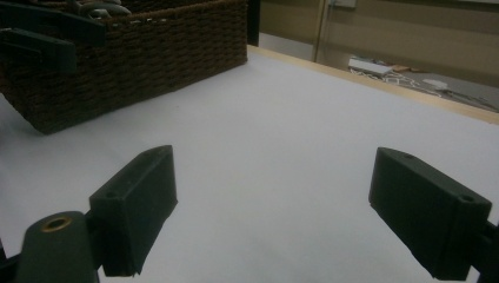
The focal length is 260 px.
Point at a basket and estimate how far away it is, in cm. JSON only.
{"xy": [175, 44], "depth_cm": 40.1}
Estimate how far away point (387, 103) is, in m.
0.398
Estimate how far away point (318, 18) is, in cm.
166.4
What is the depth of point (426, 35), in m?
1.337
